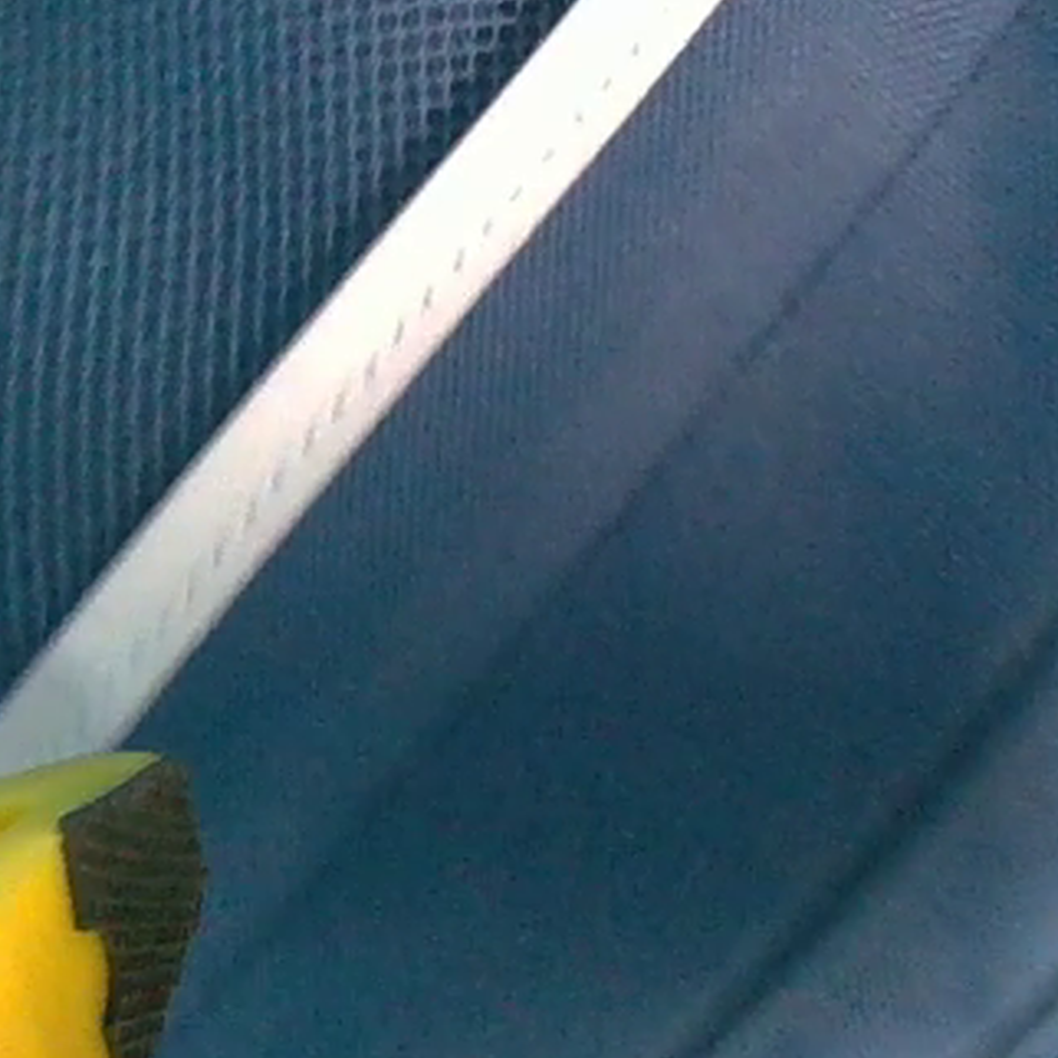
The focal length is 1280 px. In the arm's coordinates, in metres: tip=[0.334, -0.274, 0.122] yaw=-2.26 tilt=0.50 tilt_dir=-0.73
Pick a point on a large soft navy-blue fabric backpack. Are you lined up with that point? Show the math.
Large soft navy-blue fabric backpack: at (708, 376)
Where the gripper would land: (688, 767)
Offset right in the image ≈ 0.002 m
Offset up in the image ≈ 0.033 m
Image right, in the arm's axes = (cos(yaw), sin(yaw)) = (cos(-2.26), sin(-2.26)) = (-0.636, -0.772)
Image up, in the arm's axes = (-sin(yaw), cos(yaw)) = (0.772, -0.636)
Move = offset right × image right + offset up × image up = 0.002 × (-0.636, -0.772) + 0.033 × (0.772, -0.636) = (0.024, -0.023) m
Target = tip + move = (0.334, -0.274) + (0.024, -0.023) = (0.358, -0.297) m
Length of the move = √(0.024² + (-0.023)²) = 0.033 m
Lined up (within 0.02 m)? 0.033 ≥ 0.02, so no
